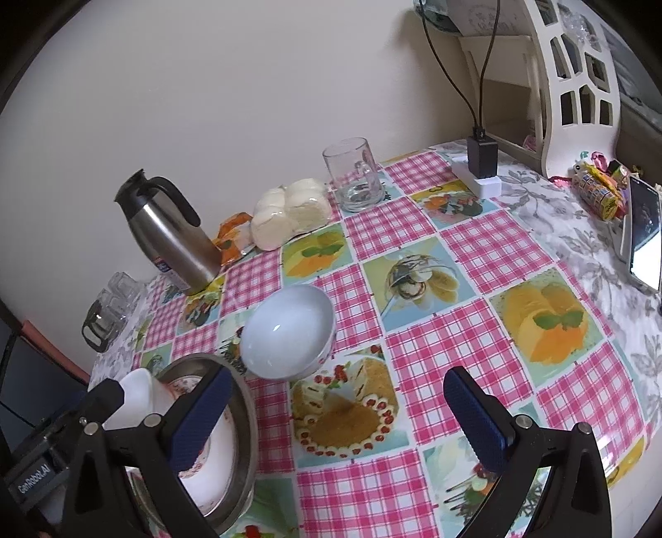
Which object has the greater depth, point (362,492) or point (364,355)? point (364,355)
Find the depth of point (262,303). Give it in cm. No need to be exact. 29
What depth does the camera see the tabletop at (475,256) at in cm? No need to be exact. 29
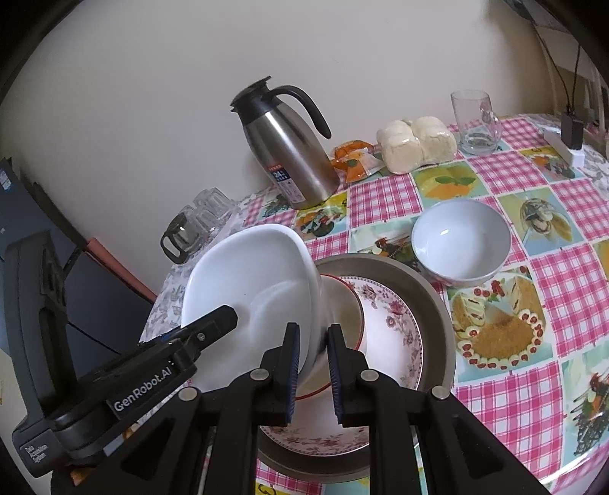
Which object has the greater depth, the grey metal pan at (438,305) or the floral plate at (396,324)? floral plate
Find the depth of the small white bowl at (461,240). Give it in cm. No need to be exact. 23
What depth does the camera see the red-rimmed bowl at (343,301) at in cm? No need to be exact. 18
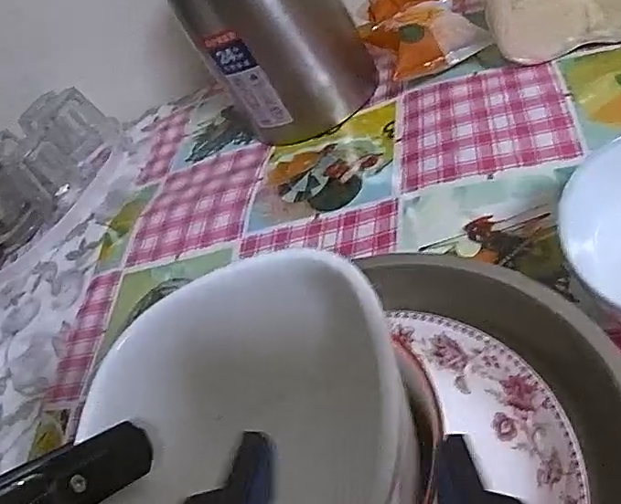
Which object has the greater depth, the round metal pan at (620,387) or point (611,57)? point (611,57)
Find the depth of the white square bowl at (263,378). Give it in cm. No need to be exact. 18
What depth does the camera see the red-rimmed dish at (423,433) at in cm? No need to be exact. 15
